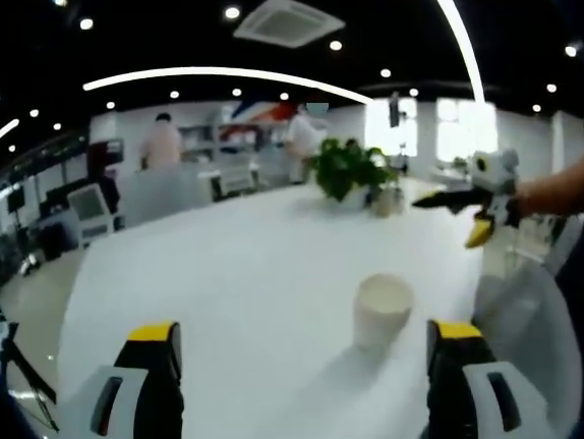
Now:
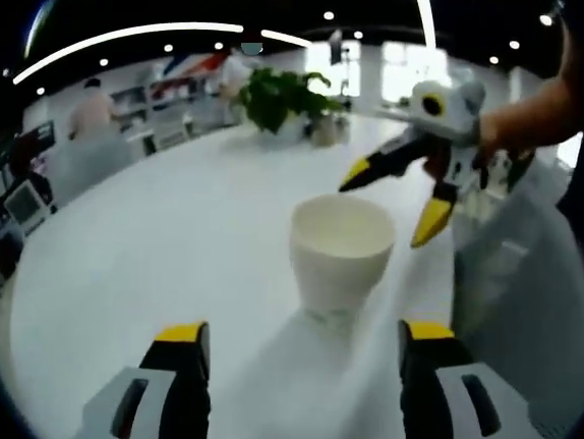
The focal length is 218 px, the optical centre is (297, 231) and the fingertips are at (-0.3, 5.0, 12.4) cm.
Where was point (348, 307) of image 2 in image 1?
[382, 342]
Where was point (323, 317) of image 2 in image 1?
[366, 348]
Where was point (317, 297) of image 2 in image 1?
[364, 335]
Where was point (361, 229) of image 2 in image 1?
[396, 296]
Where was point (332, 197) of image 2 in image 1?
[382, 273]
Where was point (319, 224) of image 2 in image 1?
[373, 291]
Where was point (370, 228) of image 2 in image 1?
[399, 294]
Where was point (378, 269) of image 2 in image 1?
[403, 320]
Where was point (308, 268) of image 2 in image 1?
[361, 313]
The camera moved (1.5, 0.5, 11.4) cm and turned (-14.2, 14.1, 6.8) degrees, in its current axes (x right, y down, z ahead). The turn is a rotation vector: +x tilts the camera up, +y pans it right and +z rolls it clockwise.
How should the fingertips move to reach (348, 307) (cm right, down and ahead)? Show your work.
Same point in image 1: (382, 342)
Lens distortion: too large to triangulate
Depth ≈ 15.6 cm
Right of the camera ≈ 3.9 cm
Down from the camera ≈ 5.8 cm
From the fingertips = (right, down, depth) - fingertips = (3.9, 5.8, 15.6) - (-0.3, 5.0, 12.4) = (4.2, 0.8, 3.2) cm
Between the fingers? no
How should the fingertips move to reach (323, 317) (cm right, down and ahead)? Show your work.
Same point in image 1: (366, 348)
Lens distortion: too large to triangulate
Depth ≈ 17.8 cm
Right of the camera ≈ 2.2 cm
Down from the camera ≈ 7.5 cm
From the fingertips = (right, down, depth) - fingertips = (2.2, 7.5, 17.8) - (-0.3, 5.0, 12.4) = (2.5, 2.5, 5.4) cm
Between the fingers? no
